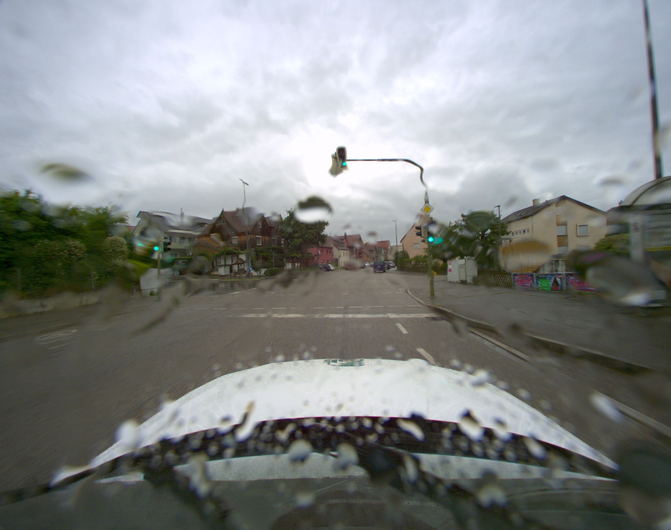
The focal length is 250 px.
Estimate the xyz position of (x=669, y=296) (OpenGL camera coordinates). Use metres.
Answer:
(7.02, -0.71, -5.35)

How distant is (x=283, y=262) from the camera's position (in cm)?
4269

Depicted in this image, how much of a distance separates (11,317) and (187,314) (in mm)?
5604

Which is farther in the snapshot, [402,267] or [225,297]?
[402,267]

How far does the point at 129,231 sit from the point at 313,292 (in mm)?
12546

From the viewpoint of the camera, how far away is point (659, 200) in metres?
5.33

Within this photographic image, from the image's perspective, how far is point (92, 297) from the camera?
10.7m

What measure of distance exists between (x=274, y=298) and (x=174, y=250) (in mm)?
42281

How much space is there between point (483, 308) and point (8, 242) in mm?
16363

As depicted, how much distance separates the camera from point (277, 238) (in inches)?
1650

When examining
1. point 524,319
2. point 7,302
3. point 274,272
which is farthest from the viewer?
point 274,272

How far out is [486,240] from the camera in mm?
31849

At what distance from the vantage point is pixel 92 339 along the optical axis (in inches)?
211

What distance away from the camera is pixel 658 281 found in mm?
5345

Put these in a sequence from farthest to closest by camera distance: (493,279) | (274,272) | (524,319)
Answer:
(274,272) > (493,279) > (524,319)

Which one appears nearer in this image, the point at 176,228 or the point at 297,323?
the point at 297,323

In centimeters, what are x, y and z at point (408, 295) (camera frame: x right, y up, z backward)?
(321, -150, -1184)

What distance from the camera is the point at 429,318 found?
22.9ft

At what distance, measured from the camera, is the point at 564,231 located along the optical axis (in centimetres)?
3340

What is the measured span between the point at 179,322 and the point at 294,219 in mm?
32317

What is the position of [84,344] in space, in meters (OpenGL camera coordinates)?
(-5.14, -1.61, -5.05)

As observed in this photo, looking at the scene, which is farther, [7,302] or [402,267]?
[402,267]

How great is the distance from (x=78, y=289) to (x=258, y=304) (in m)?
7.51
